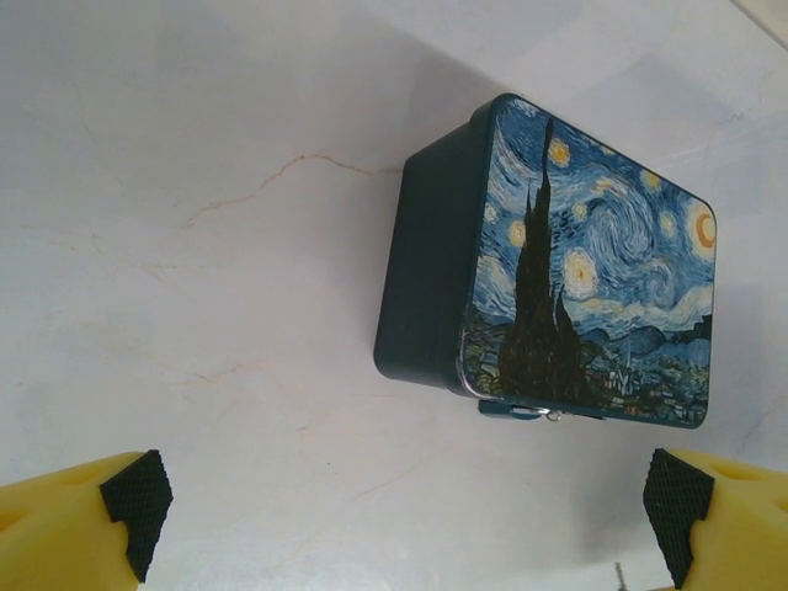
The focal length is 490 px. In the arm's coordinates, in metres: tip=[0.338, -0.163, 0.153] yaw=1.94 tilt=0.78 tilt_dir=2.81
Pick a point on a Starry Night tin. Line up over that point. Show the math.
Starry Night tin: at (548, 292)
Spot straight below the gripper: (234, 409)
Offset right in the picture: about 0.112 m
Offset up in the picture: about 0.048 m
Picture right, in the arm's axes = (cos(yaw), sin(yaw)) = (cos(1.94), sin(1.94)) = (-0.361, 0.933)
Picture up, in the arm's axes = (-sin(yaw), cos(yaw)) = (-0.933, -0.361)
Move = offset right * picture right + offset up * picture up = 0.112 * (-0.361, 0.933) + 0.048 * (-0.933, -0.361) = (-0.085, 0.087) m
Target = tip + move = (0.338, -0.163) + (-0.085, 0.087) = (0.253, -0.076) m
Distance to move = sqrt((-0.085)^2 + 0.087^2) = 0.122 m
Lined up before moving (within 0.02 m)? 0.122 >= 0.02, so no
